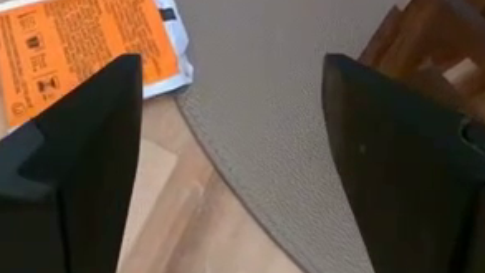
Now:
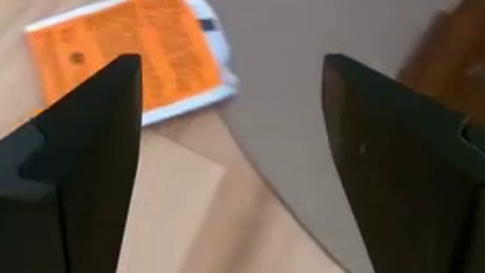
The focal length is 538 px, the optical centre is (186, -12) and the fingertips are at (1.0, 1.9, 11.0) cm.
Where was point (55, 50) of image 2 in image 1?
[13, 34]
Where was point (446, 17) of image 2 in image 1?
[400, 14]
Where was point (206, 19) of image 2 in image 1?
[166, 8]
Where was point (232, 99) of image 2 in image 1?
[187, 88]
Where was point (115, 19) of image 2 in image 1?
[74, 5]
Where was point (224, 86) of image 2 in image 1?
[180, 75]
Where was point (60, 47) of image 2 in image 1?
[18, 31]
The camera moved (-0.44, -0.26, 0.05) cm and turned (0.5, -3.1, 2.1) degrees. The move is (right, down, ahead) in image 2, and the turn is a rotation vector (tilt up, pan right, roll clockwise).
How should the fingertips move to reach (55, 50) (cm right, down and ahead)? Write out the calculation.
Same point in image 1: (13, 34)
Lens distortion: small
Corrected for the turn = (13, 34) rotated by (-0.5, 3.1, -2.1) degrees = (46, 44)
Parallax in x = 46 - 55 = -9 px, too small to triangulate
Depth ~ 22.3 cm
Right of the camera = (x - centre x) * depth / focal length = (55 - 186) * 22.3 / 538 = -5.4 cm
Down from the camera = (y - centre y) * depth / focal length = (50 - (-12)) * 22.3 / 538 = 2.6 cm
From the fingertips = (right, down, depth) - fingertips = (-5.4, 2.6, 22.3) - (1.0, 1.9, 11.0) = (-6.4, 0.7, 11.3) cm
Between the fingers? no
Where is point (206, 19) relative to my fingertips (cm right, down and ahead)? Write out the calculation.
Same point in image 1: (166, 8)
Lens distortion: small
Corrected for the turn = (166, 8) rotated by (-0.5, 3.1, -2.1) degrees = (196, 13)
Parallax in x = 196 - 206 = -10 px
Pixels from centre = 196 - 186 = 10 px
Depth = (focal length * move right - pixels from centre * move ahead) / parallax = (538 * (-0.44) - 10 * 0.05) / (-10) = (-236.72 - 0.5) / (-10) = -237.22 / (-10) = 23.7 cm
Right of the camera = (x - centre x) * depth / focal length = (206 - 186) * 23.7 / 538 = 0.9 cm
Down from the camera = (y - centre y) * depth / focal length = (19 - (-12)) * 23.7 / 538 = 1.4 cm
From the fingertips = (right, down, depth) - fingertips = (0.9, 1.4, 23.7) - (1.0, 1.9, 11.0) = (-0.1, -0.5, 12.7) cm
Between the fingers? no
